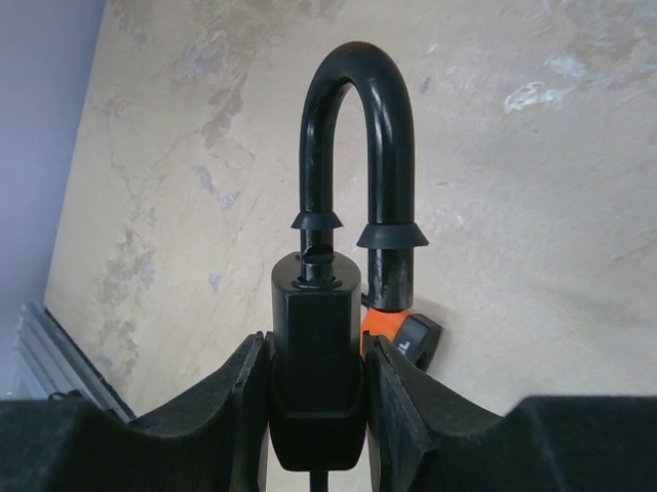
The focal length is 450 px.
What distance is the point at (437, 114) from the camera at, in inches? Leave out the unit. 10.6
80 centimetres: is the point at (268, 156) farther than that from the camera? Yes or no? no
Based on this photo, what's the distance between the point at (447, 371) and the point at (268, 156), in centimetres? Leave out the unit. 21.1
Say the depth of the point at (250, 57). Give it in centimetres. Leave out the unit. 37.6
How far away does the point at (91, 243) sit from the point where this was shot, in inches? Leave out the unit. 21.1
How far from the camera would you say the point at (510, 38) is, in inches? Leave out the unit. 9.7
